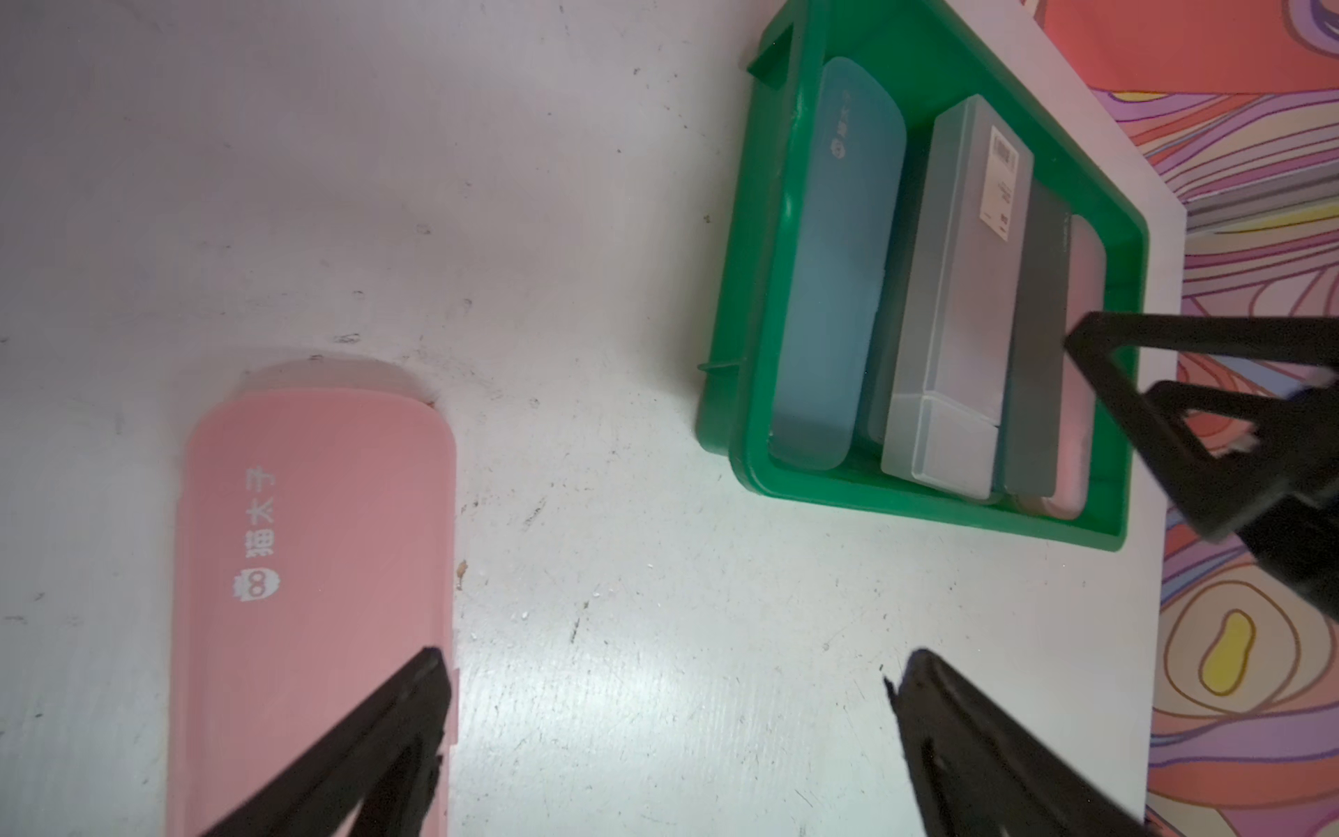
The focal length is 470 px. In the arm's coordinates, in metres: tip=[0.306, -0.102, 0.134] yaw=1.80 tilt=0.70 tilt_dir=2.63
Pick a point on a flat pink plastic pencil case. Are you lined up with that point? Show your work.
Flat pink plastic pencil case: pixel (319, 580)
Spot straight below the gripper: (531, 546)
Error right in the picture ~ -0.072 m
Error up in the picture ~ 0.001 m
Picture right, in the arm's axes = (cos(yaw), sin(yaw)) = (cos(1.80), sin(1.80)) = (-0.227, 0.974)
Picture up, in the arm's axes = (-sin(yaw), cos(yaw)) = (-0.974, -0.227)
Move = error right * picture right + error up * picture up = -0.072 * (-0.227, 0.974) + 0.001 * (-0.974, -0.227) = (0.015, -0.070) m
Target = tip + move = (0.306, -0.102) + (0.015, -0.070) = (0.321, -0.172) m
Length of the move = sqrt(0.015**2 + (-0.070)**2) = 0.072 m
Lined up (within 0.02 m)? 0.072 >= 0.02, so no
